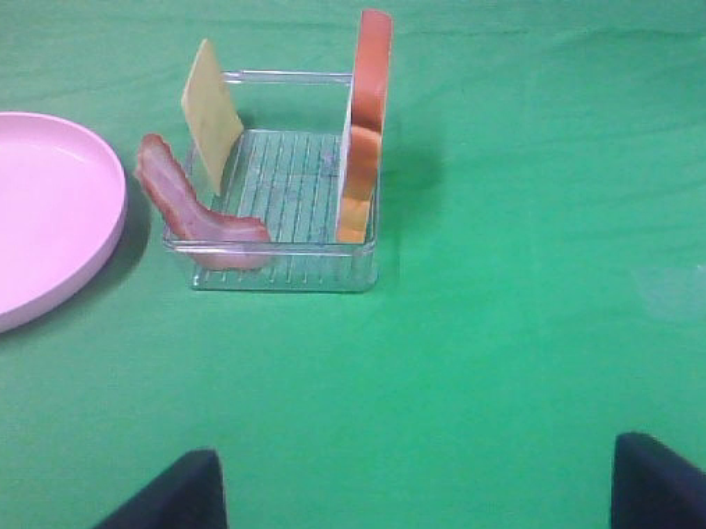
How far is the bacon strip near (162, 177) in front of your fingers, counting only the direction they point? About 32.9 cm.
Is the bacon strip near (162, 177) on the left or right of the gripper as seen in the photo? Going by the photo, left.
